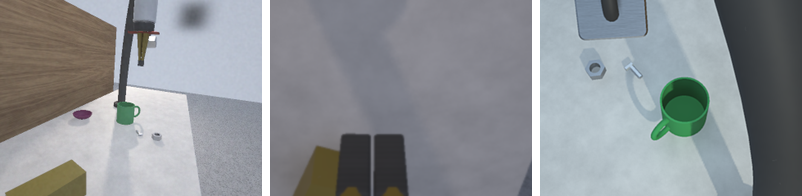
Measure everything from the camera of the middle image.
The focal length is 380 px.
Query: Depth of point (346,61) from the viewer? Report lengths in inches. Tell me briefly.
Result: Close to 16.1 inches.
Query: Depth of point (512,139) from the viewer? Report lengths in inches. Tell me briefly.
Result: Close to 20.0 inches.
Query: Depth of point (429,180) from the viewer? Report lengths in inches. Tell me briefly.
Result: Close to 21.8 inches.
